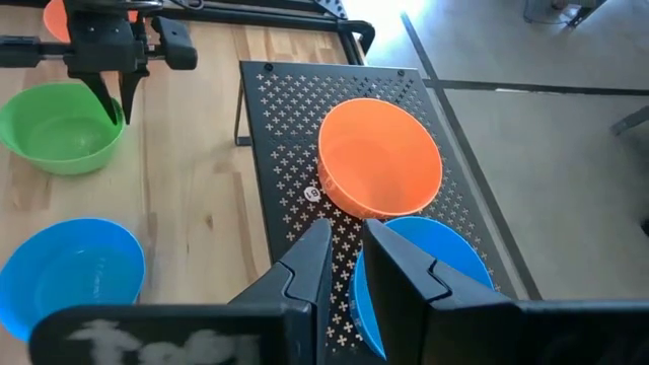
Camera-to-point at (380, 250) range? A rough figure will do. Roughly 0.1 metres.
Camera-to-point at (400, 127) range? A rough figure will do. Roughly 0.3 metres.
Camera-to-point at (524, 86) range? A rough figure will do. Roughly 2.5 metres.
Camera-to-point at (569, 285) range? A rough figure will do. Roughly 1.7 metres.
